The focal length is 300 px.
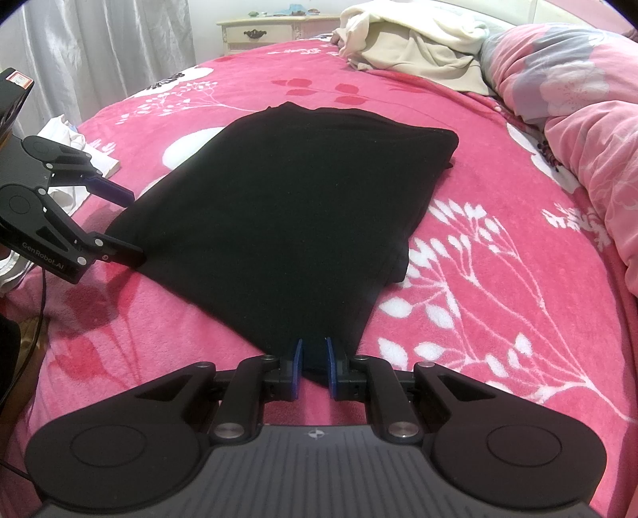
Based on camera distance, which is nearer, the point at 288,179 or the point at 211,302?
the point at 211,302

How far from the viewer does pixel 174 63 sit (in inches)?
43.27

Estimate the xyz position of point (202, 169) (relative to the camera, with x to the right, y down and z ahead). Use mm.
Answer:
(-108, -97, 254)

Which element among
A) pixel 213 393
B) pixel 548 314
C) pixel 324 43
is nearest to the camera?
pixel 213 393

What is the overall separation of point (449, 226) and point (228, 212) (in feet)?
0.570

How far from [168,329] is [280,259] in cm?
8.8

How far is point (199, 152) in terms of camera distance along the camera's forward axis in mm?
274

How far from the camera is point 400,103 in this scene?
396 mm

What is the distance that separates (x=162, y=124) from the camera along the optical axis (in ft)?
1.158

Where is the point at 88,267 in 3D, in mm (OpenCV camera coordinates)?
(-151, -4, 154)

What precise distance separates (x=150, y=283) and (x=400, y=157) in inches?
9.10

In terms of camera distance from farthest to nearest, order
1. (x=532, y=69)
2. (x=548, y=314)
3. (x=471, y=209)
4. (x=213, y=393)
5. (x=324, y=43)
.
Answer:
(x=324, y=43), (x=532, y=69), (x=471, y=209), (x=548, y=314), (x=213, y=393)

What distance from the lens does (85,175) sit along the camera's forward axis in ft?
0.633

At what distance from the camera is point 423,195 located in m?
0.224

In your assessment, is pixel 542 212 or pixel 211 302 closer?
pixel 211 302

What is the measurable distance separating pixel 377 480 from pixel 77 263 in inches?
7.40

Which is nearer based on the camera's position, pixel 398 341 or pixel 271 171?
pixel 398 341

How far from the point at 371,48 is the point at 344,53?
0.092m

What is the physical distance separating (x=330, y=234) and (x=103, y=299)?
17.9cm

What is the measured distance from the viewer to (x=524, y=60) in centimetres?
28.8

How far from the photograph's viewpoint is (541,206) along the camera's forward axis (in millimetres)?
248

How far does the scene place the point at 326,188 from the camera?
204 millimetres

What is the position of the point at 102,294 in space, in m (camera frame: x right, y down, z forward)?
(-0.169, 0.017, 0.190)
